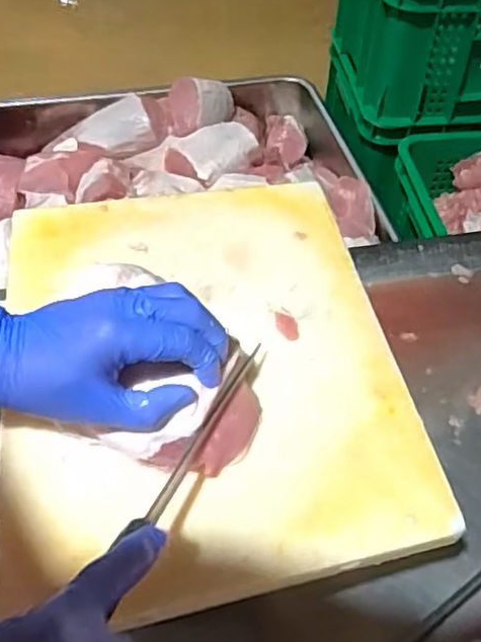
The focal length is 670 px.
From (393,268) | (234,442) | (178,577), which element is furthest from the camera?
(393,268)

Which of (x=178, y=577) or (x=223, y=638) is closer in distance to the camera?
(x=178, y=577)

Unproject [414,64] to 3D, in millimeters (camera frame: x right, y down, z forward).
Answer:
(276, -406, 993)

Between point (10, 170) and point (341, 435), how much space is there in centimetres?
83.6

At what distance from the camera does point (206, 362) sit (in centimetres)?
45.6

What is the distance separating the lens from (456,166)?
3.569 feet

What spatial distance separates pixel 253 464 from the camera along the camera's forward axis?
1.638 feet

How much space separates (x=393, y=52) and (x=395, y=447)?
0.731 m

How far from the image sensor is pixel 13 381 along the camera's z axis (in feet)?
1.432

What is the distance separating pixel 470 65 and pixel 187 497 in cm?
84.7

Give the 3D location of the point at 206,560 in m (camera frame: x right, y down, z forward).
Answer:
(-0.019, 0.147, 0.446)

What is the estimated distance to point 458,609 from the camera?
557 millimetres

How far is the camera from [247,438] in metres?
0.493

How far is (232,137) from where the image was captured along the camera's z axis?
1129mm

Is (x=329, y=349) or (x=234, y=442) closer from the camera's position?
(x=234, y=442)

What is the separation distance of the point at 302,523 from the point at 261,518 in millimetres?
27

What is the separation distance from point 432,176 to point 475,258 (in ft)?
1.198

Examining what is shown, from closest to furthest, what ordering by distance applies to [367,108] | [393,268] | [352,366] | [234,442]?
1. [234,442]
2. [352,366]
3. [393,268]
4. [367,108]

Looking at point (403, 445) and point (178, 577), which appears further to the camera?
point (403, 445)

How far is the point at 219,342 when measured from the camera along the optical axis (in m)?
0.465

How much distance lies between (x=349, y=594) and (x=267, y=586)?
142 mm

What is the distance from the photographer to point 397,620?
553 millimetres

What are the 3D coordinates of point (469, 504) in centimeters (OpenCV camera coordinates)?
(20.8, 16.4, 61.2)
